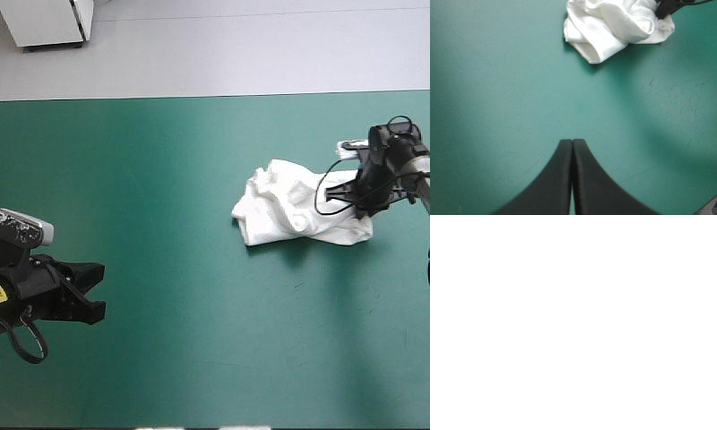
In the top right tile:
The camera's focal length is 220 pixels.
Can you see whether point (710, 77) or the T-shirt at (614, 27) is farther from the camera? point (710, 77)
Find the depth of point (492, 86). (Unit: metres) 0.37
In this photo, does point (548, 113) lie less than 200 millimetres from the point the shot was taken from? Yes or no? No
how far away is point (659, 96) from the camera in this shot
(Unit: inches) 18
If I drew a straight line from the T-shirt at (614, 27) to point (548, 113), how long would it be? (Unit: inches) 8
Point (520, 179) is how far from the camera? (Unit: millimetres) 325
